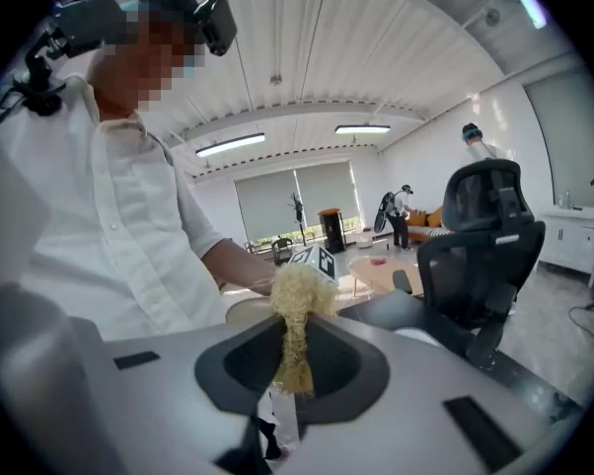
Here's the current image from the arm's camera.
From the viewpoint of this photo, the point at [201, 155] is 2.1 metres away.
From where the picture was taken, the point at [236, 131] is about 2.2 metres away.
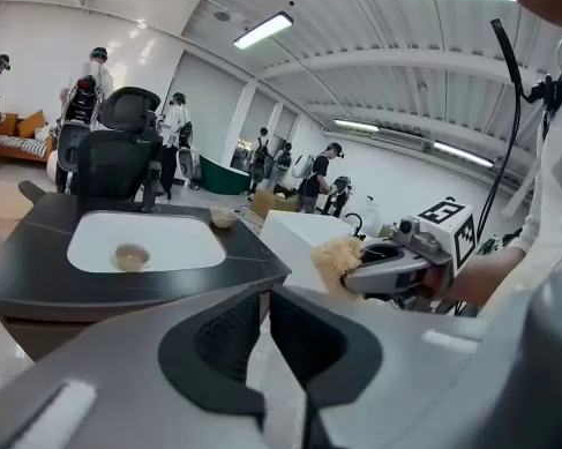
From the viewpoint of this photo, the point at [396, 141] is 3.4 metres away.
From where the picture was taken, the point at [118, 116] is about 0.4 metres away.
